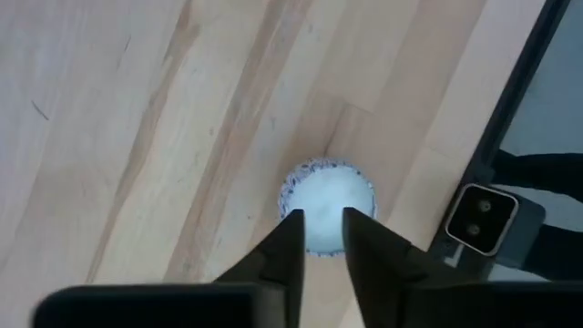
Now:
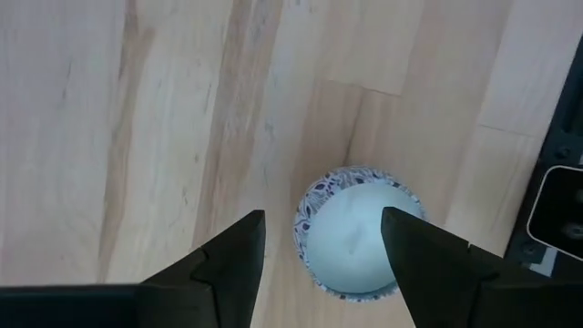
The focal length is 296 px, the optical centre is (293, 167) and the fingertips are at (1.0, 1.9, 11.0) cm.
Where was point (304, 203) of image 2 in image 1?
[291, 177]
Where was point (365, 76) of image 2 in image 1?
[348, 94]
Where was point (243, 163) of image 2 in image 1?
[247, 141]
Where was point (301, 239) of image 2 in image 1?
[284, 201]
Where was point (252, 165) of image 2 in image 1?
[254, 144]
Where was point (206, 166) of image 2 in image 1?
[217, 139]
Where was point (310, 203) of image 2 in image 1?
[295, 176]
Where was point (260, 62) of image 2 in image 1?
[275, 69]
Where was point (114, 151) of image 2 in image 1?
[148, 113]
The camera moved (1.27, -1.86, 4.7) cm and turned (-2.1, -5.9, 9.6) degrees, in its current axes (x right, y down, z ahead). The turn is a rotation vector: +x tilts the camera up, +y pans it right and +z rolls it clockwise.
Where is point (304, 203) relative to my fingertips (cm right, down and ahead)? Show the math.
Match in image 1: (291, 177)
Lens distortion: small
With the camera's turn undone = (291, 177) rotated by (2.1, 5.9, -9.6) degrees = (322, 164)
Shift in y = 164 − 203 = -39 px
Pixels from centre = 164 − 167 = -3 px
Depth = (focal length × move down − pixels from centre × move ahead) / shift = (296 × (-1.86) − (-3) × 4.7) / (-39) = (-550.56 − (-14.1)) / (-39) = -536.46 / (-39) = 13.8 cm
Right of the camera = (x − centre x) × depth / focal length = (304 − 293) × 13.8 / 296 = 0.5 cm
Down from the camera = (y − centre y) × depth / focal length = (203 − 167) × 13.8 / 296 = 1.7 cm
Offset = (right, down, depth) − fingertips = (0.5, 1.7, 13.8) − (1.0, 1.9, 11.0) = (-0.5, -0.2, 2.8) cm
Is that point where the fingertips would close? no
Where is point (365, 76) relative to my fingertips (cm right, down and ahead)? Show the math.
Match in image 1: (348, 94)
Lens distortion: small
With the camera's turn undone = (348, 94) rotated by (2.1, 5.9, -9.6) degrees = (366, 70)
Shift in y = 70 − 76 = -6 px, too small to triangulate
Estimated depth ≈ 15.3 cm
Right of the camera = (x − centre x) × depth / focal length = (365 − 293) × 15.3 / 296 = 3.7 cm
Down from the camera = (y − centre y) × depth / focal length = (76 − 167) × 15.3 / 296 = -4.7 cm
Offset = (right, down, depth) − fingertips = (3.7, -4.7, 15.3) − (1.0, 1.9, 11.0) = (2.7, -6.6, 4.3) cm
Is that point where the fingertips would close? no
